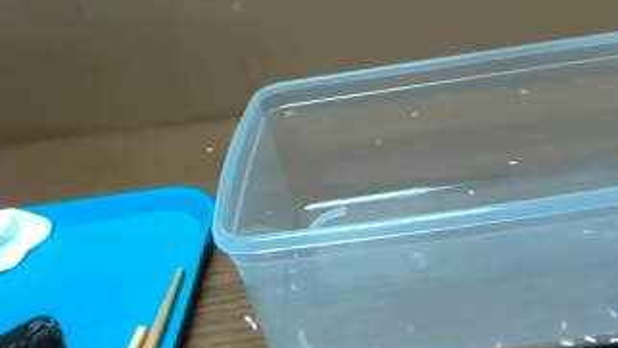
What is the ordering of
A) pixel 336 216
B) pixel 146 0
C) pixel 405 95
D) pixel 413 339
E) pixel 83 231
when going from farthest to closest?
pixel 146 0
pixel 83 231
pixel 336 216
pixel 405 95
pixel 413 339

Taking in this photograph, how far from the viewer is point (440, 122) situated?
433 millimetres

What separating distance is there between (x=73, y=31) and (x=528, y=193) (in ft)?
1.526

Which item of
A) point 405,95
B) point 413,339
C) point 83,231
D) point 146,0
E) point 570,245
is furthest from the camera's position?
point 146,0

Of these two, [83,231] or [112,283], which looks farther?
[83,231]

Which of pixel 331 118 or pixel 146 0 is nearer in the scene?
pixel 331 118

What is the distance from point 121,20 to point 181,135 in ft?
0.417

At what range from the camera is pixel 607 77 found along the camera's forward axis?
408 millimetres

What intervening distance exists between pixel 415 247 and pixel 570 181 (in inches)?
8.45

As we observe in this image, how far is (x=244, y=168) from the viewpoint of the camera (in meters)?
0.353

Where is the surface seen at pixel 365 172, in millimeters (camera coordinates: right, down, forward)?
(43, -2, 456)

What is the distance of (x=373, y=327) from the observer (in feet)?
1.038

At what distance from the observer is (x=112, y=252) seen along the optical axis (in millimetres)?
474

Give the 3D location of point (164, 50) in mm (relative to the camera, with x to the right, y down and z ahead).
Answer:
(-144, -125, 633)

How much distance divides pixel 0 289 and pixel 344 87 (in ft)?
0.913

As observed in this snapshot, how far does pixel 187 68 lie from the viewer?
641 mm

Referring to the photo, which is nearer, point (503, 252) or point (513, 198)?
point (503, 252)

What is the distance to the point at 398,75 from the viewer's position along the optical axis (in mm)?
418

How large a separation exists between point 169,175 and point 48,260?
0.128 meters

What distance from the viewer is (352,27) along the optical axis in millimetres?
596

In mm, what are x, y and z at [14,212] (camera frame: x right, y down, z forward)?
(-225, 28, 503)

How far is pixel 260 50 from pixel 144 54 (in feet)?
0.386

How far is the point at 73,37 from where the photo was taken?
2.092 feet
